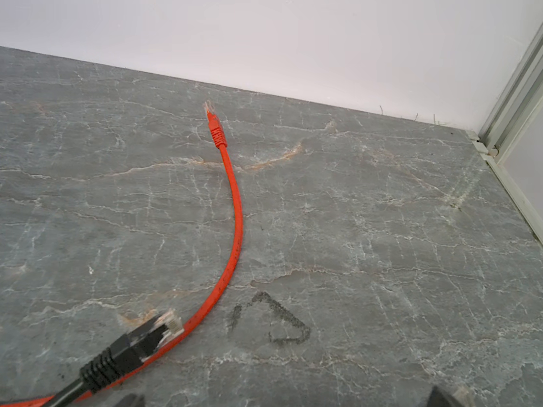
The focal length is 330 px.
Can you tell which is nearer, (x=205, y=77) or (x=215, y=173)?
(x=215, y=173)

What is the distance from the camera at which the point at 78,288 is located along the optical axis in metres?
0.200

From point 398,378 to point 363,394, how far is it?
2.4 cm

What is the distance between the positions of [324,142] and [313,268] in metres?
0.162

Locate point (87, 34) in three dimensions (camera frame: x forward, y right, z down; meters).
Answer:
(0.421, -0.220, -0.189)

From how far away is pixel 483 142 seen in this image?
0.458 metres

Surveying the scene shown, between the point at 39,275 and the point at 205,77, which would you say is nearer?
the point at 39,275

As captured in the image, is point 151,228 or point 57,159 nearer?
point 151,228

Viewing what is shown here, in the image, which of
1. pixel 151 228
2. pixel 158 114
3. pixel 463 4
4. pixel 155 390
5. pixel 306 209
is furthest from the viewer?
pixel 463 4

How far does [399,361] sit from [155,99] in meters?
0.333

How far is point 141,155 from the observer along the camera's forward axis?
0.978 ft

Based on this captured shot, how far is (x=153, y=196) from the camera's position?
26.3cm

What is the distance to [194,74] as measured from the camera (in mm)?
438

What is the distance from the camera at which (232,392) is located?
0.166 metres

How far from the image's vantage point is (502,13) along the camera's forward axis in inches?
15.01

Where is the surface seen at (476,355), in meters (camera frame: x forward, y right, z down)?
(0.196, 0.128, 0.089)

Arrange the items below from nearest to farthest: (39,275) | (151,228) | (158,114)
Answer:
(39,275) < (151,228) < (158,114)

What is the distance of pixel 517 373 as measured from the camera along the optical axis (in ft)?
0.625

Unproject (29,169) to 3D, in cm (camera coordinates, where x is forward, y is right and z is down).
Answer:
(26.8, -18.7, -2.4)

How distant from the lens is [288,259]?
9.20 inches

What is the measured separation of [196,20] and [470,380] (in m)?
0.424

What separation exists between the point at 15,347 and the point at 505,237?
0.354 meters
